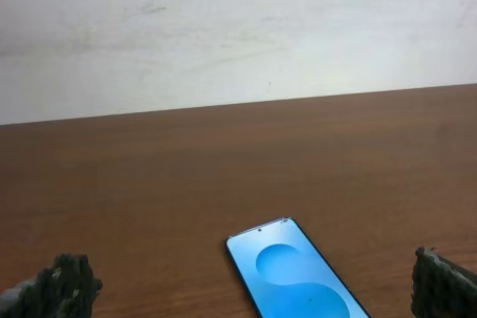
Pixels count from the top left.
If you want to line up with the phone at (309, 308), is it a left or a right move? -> Should be right.
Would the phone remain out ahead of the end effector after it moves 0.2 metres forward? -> no
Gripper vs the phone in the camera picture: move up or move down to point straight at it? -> Down from the camera's view.
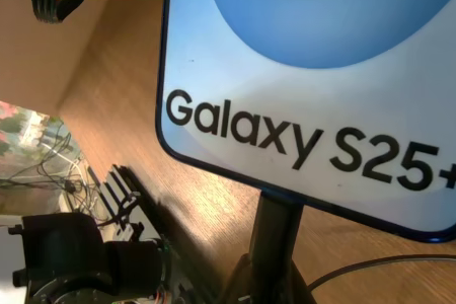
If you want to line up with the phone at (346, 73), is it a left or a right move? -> Should be right.
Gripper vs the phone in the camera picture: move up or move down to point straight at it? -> Up from the camera's view.
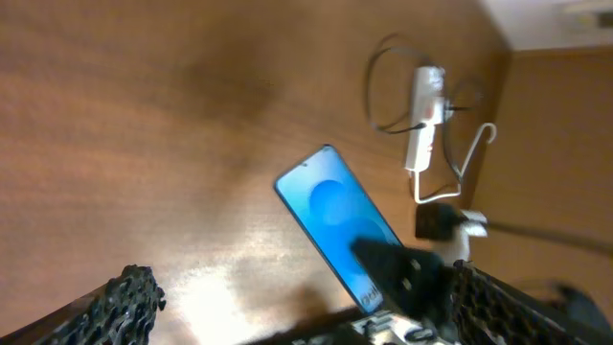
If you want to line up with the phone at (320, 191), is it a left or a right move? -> Should be right.
